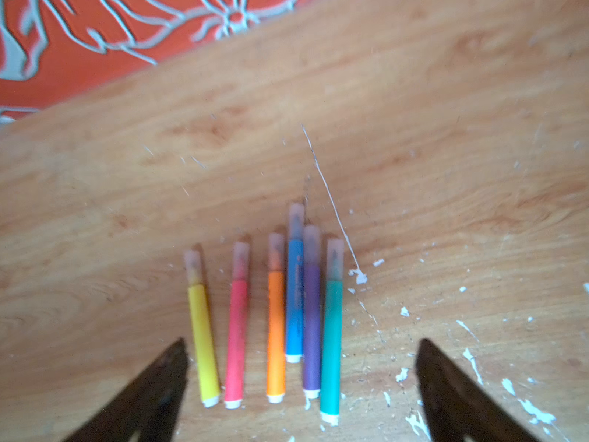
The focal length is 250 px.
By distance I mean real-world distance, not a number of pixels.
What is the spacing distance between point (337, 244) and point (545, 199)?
0.181 meters

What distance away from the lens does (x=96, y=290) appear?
29.3 centimetres

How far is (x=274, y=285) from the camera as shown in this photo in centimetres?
23.2

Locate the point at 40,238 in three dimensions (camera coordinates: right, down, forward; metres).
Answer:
(-0.342, 0.022, 0.339)

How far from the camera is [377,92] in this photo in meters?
0.281

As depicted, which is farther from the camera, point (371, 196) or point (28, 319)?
point (28, 319)

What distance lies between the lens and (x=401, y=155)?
25.3 cm

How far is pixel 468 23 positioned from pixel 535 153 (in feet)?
0.551

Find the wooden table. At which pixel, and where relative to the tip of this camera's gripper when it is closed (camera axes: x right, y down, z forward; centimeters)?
(90, 229), offset (-26.2, -3.8, 22.7)

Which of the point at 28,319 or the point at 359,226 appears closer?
the point at 359,226

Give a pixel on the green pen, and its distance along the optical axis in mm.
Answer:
[335, 258], 237 mm

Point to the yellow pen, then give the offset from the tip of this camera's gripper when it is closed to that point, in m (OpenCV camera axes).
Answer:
(192,266), offset (-0.107, -0.004, 0.168)

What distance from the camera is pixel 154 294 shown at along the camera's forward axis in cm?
27.3

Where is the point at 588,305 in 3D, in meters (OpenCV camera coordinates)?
(0.220, 0.059, 0.185)

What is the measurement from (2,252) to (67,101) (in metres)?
0.244

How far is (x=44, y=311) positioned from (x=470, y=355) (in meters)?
0.447

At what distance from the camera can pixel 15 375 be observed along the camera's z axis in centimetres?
28.6

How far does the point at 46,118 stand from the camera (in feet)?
1.376

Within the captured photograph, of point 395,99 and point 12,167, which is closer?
point 395,99

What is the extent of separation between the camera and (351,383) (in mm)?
208
